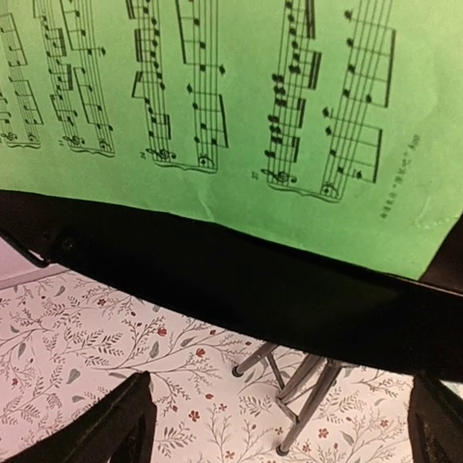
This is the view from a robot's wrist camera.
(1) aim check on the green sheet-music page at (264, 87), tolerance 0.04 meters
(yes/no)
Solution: no
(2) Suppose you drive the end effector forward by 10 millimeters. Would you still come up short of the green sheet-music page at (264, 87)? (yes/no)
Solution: yes
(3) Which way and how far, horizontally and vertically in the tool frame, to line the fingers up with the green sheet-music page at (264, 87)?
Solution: 0.004 meters left and 0.085 meters up
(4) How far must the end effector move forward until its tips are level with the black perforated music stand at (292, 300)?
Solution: about 1 inch
